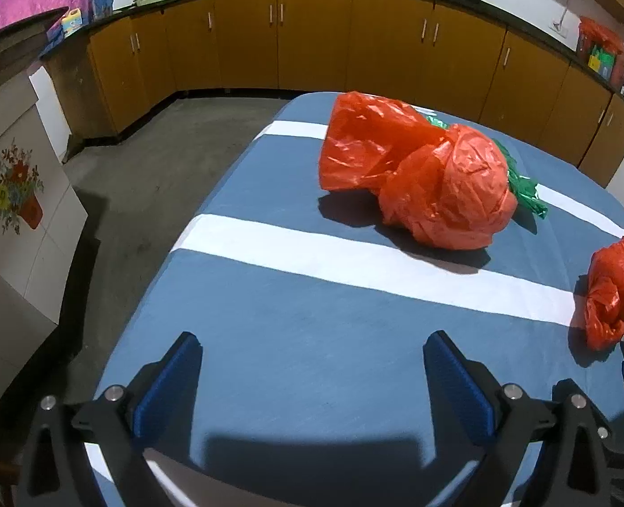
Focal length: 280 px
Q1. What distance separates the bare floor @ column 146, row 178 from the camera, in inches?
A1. 40.1in

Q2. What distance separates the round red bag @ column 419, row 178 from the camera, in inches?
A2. 4.6in

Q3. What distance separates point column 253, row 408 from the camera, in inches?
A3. 3.8in

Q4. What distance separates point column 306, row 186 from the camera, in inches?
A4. 7.0in

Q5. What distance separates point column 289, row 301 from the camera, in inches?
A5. 5.0in

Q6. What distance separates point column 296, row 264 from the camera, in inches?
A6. 5.5in

